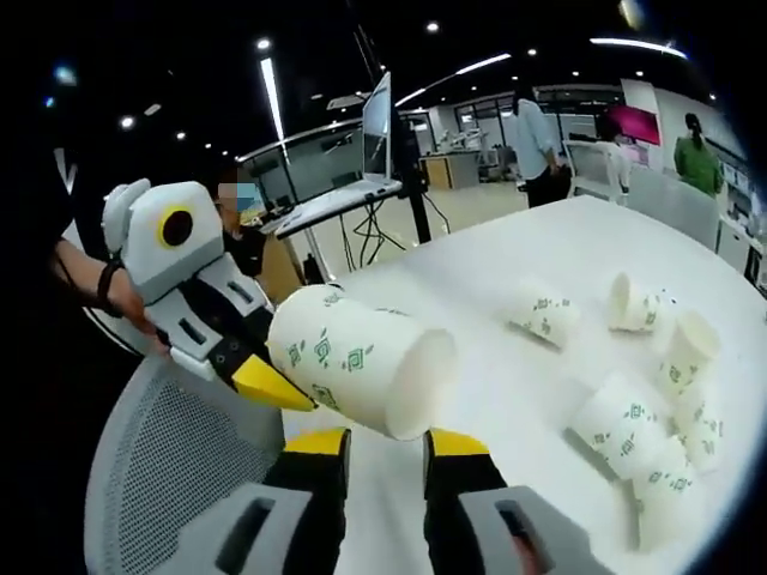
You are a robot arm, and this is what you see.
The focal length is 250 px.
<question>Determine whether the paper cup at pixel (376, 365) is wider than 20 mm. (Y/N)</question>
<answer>Y.</answer>
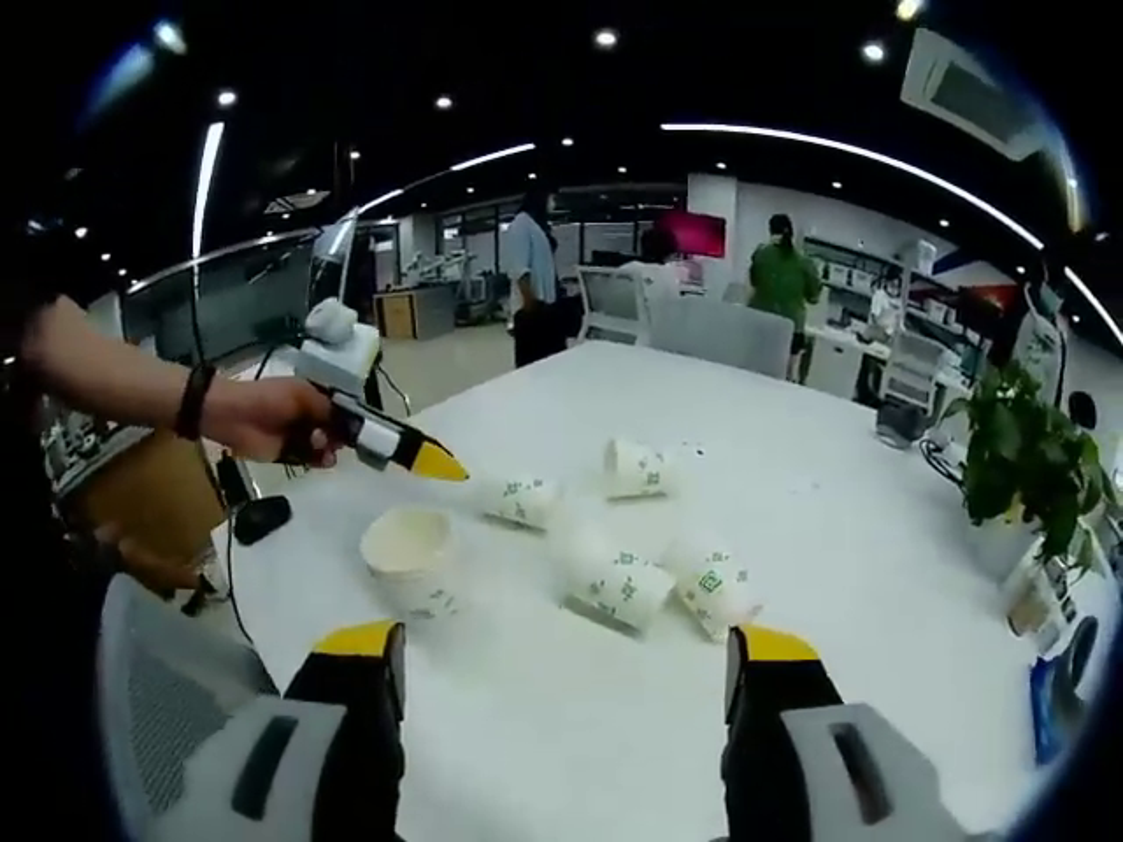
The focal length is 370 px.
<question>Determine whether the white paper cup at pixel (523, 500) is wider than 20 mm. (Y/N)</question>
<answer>Y.</answer>
